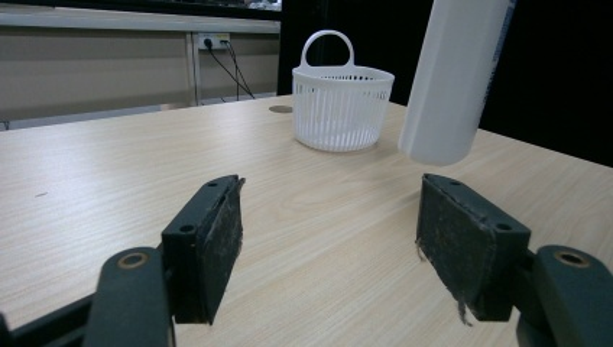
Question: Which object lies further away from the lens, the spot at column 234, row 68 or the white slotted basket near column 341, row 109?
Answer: The spot at column 234, row 68.

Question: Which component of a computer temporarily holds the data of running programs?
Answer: Random-access memory (RAM).

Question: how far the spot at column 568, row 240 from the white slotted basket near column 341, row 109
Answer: 0.248 m.

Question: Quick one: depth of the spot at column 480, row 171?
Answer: 0.386 m.

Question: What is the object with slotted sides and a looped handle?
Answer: It is a white basket.

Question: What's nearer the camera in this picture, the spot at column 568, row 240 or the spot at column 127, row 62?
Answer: The spot at column 568, row 240.

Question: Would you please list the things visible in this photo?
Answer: Gripper fingers, a table, a basket, a white container-like object, an outlet and cables.

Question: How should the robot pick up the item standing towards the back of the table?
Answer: It should grasp the item gently by its raised handle and lift it upright.

